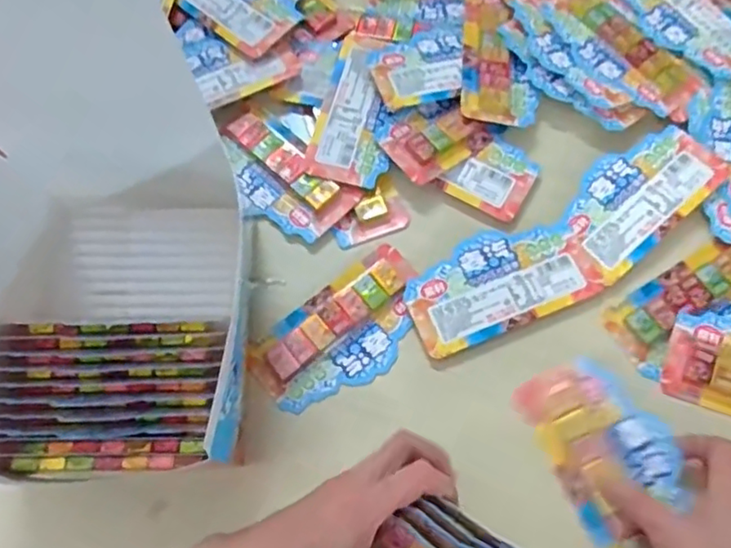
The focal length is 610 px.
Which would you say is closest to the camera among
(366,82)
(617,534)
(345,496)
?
(345,496)

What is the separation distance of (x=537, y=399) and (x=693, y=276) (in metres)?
0.158

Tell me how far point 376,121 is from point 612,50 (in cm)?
21.7

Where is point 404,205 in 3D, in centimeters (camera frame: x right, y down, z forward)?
(3.2, -5.6, 50.2)

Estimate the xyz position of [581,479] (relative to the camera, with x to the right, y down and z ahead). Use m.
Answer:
(0.148, 0.140, 0.417)

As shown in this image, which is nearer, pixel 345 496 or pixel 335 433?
pixel 345 496

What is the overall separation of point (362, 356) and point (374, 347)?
0.012 meters

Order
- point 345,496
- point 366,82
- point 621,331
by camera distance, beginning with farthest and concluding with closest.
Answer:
1. point 366,82
2. point 621,331
3. point 345,496

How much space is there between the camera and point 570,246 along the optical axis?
0.479 metres

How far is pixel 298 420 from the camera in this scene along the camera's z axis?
444 millimetres

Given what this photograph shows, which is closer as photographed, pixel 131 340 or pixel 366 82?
pixel 131 340

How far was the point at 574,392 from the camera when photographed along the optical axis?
0.446 metres

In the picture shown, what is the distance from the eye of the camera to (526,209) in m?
0.504

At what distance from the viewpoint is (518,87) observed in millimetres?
524

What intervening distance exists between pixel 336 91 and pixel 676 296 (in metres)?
0.319

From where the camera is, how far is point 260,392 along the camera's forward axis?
44.7cm

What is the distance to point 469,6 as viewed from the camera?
569mm

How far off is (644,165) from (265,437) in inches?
14.43

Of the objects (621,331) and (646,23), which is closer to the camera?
(621,331)

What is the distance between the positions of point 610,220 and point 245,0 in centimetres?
37.5

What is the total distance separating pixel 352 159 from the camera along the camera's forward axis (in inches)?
19.69

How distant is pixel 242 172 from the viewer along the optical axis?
516 mm

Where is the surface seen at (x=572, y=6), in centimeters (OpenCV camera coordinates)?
(18.3, -23.7, 53.8)
